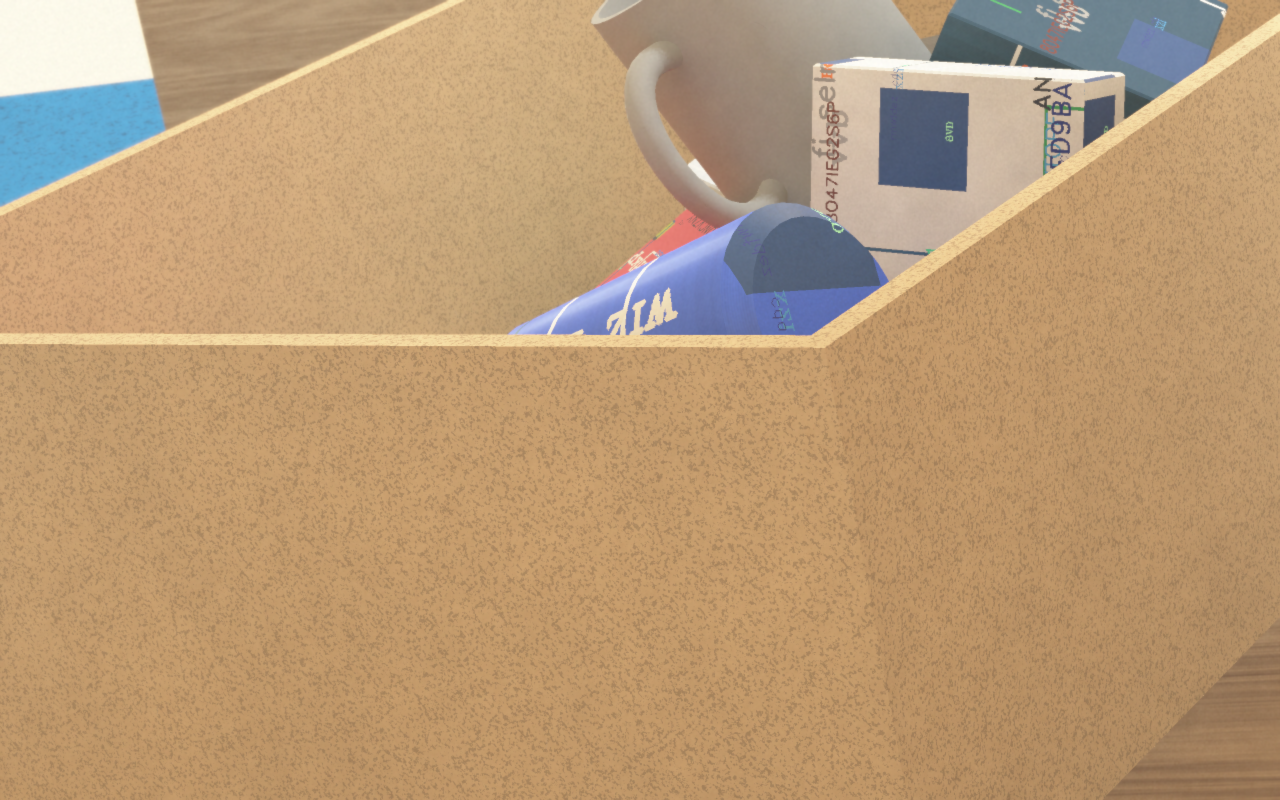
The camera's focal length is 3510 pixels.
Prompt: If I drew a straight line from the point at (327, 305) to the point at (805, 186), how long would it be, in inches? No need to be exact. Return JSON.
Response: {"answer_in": 10}

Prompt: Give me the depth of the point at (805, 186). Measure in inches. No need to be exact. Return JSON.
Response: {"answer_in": 44}

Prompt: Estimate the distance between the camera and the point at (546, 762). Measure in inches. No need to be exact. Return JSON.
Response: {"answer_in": 37}

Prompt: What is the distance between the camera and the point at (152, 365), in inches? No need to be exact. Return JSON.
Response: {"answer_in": 38}

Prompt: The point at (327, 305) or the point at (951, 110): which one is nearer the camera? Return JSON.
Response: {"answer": "point at (951, 110)"}

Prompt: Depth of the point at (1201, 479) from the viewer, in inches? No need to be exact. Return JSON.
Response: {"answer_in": 41}

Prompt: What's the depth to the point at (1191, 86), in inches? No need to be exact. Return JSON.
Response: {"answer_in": 40}

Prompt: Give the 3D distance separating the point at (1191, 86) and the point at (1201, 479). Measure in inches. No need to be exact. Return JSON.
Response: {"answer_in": 5}

